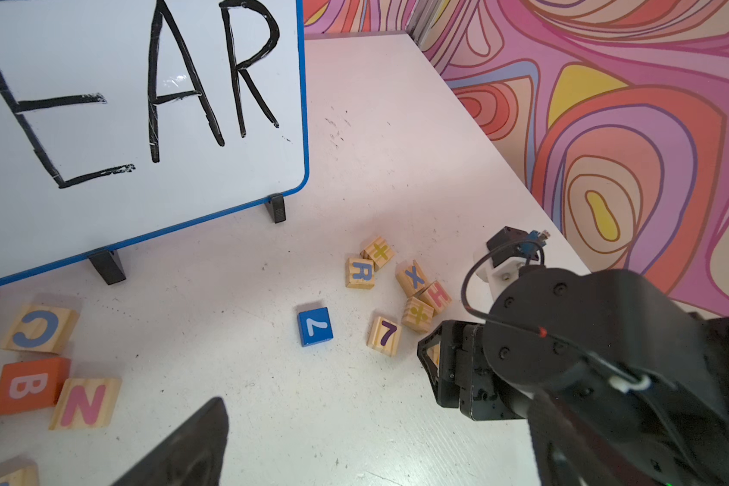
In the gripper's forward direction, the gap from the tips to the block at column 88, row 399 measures 8 centimeters.
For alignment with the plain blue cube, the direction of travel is left.
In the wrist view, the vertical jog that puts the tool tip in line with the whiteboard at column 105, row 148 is 6 centimeters up.
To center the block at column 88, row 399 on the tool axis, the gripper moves 20 centimeters to the left and 9 centimeters down.
